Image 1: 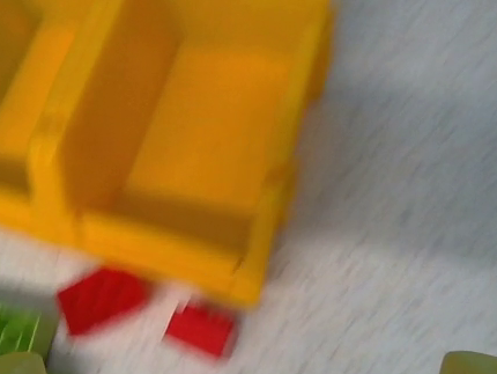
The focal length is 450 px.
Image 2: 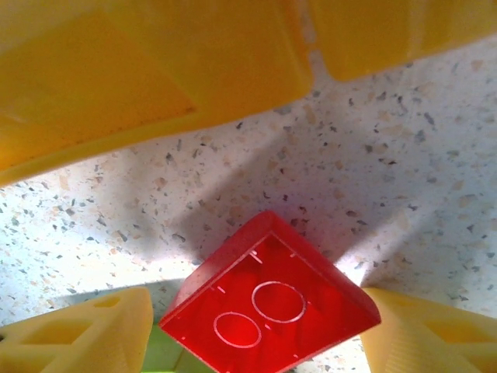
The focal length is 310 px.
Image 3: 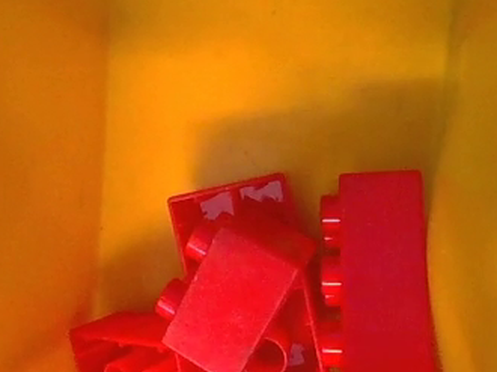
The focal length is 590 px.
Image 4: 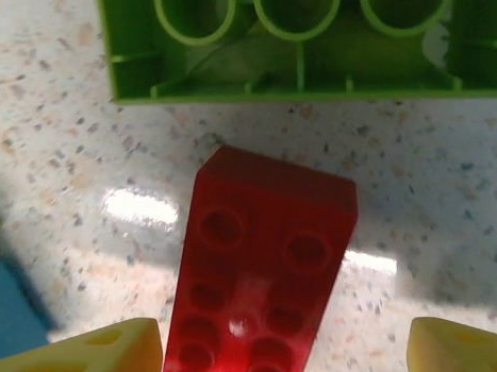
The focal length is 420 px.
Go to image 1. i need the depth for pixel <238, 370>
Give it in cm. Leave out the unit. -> 24.8
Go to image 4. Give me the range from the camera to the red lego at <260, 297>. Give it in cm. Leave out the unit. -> 8.5
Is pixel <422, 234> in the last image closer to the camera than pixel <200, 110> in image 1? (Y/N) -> Y
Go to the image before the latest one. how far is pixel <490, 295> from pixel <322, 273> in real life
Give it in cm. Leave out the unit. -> 4.2
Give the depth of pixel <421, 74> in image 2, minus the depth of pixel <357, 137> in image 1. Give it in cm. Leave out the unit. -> -22.4
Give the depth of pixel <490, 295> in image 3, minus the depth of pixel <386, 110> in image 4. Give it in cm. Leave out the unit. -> 2.2
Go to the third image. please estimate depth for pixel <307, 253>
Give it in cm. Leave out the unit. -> 13.3
